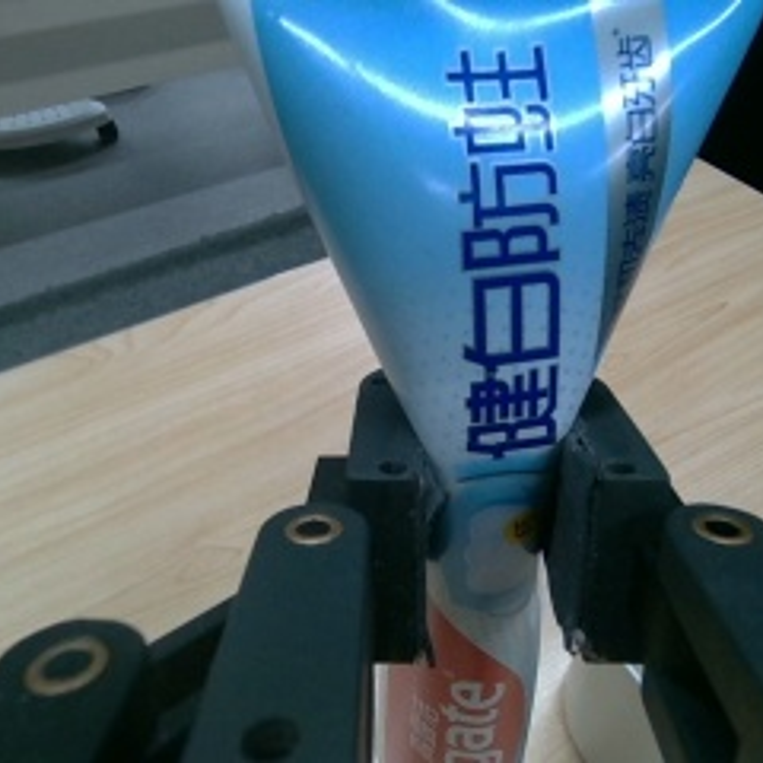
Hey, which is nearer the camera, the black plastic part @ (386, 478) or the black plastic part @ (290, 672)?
The black plastic part @ (290, 672)
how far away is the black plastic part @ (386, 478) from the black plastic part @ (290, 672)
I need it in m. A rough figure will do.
Roughly 0.03 metres
